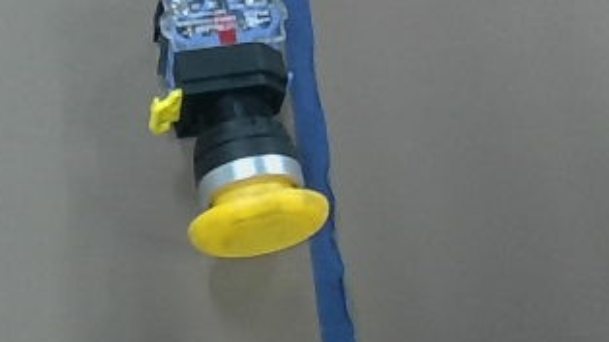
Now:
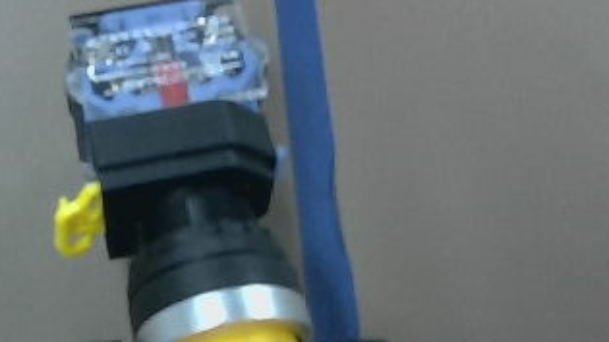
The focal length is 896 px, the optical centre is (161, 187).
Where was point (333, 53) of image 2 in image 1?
out of view
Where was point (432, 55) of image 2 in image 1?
out of view
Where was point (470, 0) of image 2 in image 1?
out of view
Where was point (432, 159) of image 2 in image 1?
[377, 46]
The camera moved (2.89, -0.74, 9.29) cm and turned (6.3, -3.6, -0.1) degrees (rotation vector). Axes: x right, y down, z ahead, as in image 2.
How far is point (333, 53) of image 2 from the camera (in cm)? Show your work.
In image 1: out of view, so can't triangulate
Depth ~ 20.2 cm
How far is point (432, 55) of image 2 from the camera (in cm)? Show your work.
In image 1: out of view, so can't triangulate
Depth ~ 20.3 cm
